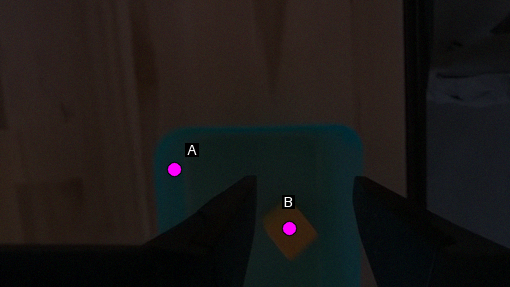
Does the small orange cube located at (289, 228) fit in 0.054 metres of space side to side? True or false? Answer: true
